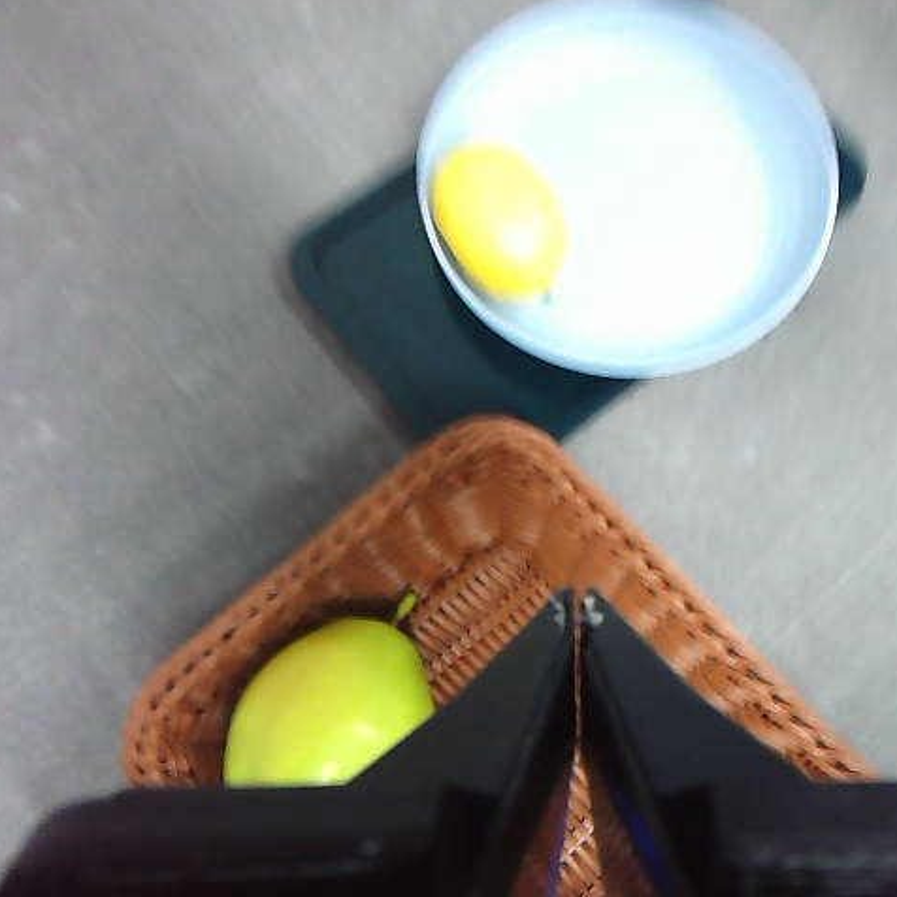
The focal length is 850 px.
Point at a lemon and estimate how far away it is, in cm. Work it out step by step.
Location: (498, 217)
Edges: (458, 147), (545, 293)
Apparent span = √((545 - 458)² + (293 - 147)²) = 170 px
Physical span ≈ 7.7 cm
Distance = focal length × physical span / apparent span = 850 × 7.7 / 170 = 38.5 cm
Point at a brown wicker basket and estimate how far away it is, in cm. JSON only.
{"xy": [485, 521], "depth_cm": 37.9}
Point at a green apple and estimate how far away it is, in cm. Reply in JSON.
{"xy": [340, 698], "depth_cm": 29.7}
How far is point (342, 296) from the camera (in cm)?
42.6
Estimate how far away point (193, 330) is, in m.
0.425
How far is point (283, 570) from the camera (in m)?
0.327
